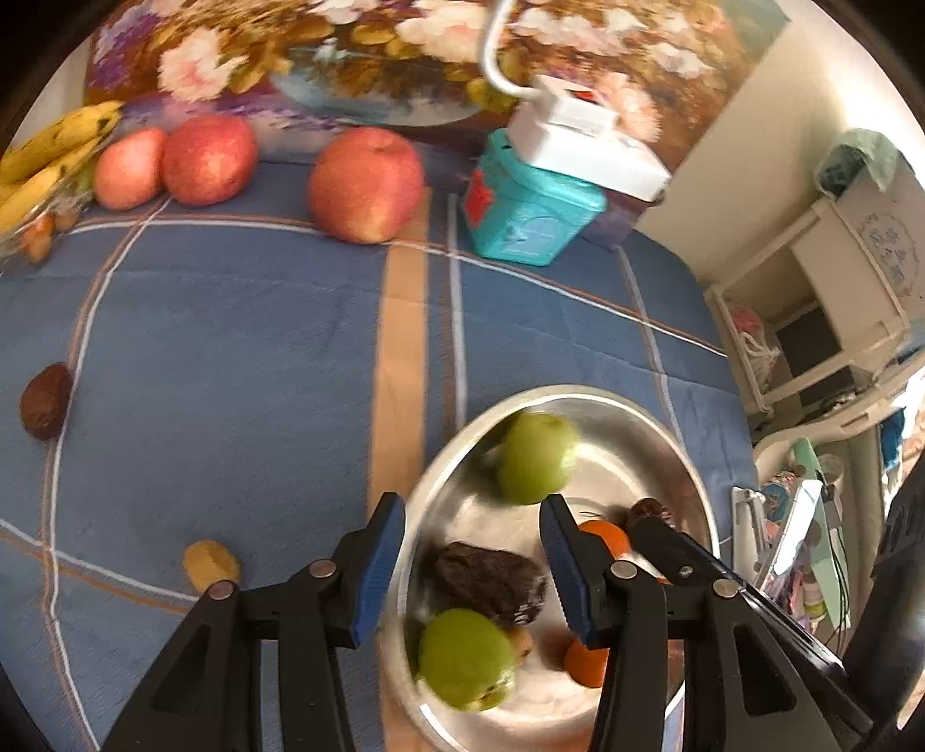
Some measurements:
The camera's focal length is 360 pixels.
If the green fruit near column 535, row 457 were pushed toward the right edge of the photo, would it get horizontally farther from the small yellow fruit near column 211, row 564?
yes

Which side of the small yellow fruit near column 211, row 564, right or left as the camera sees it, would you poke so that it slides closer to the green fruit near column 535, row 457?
left

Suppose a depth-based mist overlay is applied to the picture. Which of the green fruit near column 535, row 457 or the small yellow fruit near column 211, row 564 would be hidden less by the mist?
the small yellow fruit

